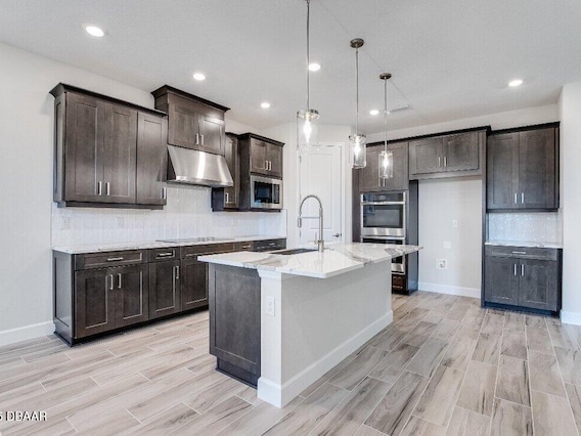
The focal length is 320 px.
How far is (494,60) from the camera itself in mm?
3226

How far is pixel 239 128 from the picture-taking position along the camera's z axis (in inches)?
217

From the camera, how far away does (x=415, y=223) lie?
5.33 metres

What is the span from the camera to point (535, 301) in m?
4.04

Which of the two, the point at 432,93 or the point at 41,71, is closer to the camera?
the point at 41,71

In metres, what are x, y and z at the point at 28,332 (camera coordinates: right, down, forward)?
(-2.60, 1.13, 3.18)

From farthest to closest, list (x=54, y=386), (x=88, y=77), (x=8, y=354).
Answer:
1. (x=88, y=77)
2. (x=8, y=354)
3. (x=54, y=386)

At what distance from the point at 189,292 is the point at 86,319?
3.68 feet

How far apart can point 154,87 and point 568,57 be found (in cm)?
452

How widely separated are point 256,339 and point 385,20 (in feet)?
8.83

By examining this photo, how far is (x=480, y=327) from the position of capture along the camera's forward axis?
362 cm

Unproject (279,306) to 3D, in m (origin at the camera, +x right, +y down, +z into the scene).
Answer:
(-0.07, 0.58, 2.09)

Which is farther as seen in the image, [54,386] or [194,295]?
[194,295]

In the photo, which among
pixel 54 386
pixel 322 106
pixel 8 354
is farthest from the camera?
pixel 322 106

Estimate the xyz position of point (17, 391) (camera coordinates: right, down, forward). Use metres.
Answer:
(-1.90, 1.21, 2.24)

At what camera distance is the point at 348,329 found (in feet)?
9.41

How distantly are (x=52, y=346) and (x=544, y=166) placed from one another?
5.99m

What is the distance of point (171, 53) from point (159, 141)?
1.10m

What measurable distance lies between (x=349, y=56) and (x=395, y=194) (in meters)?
2.58

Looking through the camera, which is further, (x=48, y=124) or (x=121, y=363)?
(x=48, y=124)

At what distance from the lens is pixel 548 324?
369 centimetres

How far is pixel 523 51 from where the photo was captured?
9.99ft

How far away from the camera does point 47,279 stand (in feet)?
10.9
